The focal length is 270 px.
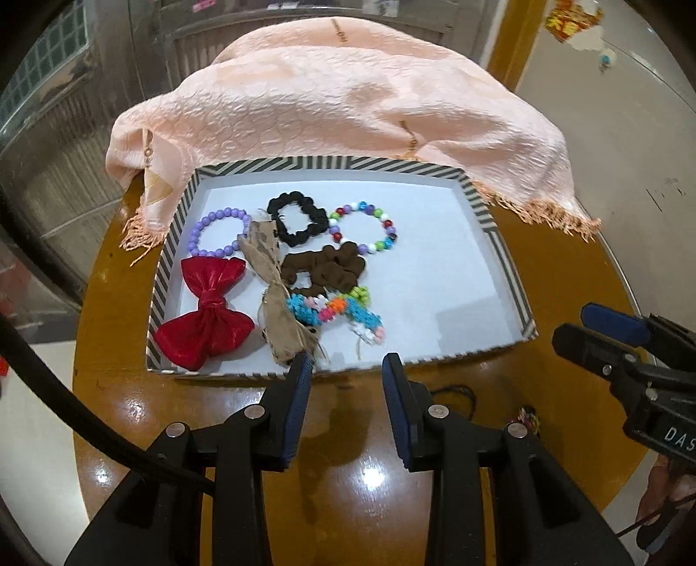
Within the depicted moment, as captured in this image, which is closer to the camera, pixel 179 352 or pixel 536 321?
pixel 179 352

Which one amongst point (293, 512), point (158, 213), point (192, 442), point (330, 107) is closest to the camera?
point (192, 442)

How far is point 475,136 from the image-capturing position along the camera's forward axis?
0.298 meters

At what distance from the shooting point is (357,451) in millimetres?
176

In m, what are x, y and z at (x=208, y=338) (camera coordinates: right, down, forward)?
(-0.105, 0.035, 0.179)

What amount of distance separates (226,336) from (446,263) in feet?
0.720

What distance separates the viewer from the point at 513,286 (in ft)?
0.761

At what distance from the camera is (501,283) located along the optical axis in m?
0.249

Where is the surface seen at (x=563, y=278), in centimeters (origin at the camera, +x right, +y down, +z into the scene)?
(30.2, -2.0, 28.7)

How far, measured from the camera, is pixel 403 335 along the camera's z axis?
0.223 m

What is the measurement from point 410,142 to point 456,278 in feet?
0.708

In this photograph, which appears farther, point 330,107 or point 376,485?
point 330,107

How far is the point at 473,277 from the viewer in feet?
0.859

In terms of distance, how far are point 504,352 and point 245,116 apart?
1.251 ft

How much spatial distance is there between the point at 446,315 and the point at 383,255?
8.4cm

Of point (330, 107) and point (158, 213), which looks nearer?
point (158, 213)

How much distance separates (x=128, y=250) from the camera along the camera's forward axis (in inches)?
9.32

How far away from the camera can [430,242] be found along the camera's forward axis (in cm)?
27.5

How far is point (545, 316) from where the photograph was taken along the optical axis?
253mm

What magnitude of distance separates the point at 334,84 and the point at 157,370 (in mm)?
346

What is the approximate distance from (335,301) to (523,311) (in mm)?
180

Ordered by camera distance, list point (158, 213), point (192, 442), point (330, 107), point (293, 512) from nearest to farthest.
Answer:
point (192, 442), point (293, 512), point (158, 213), point (330, 107)

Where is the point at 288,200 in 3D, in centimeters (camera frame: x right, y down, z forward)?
(-6.5, -9.9, 27.0)
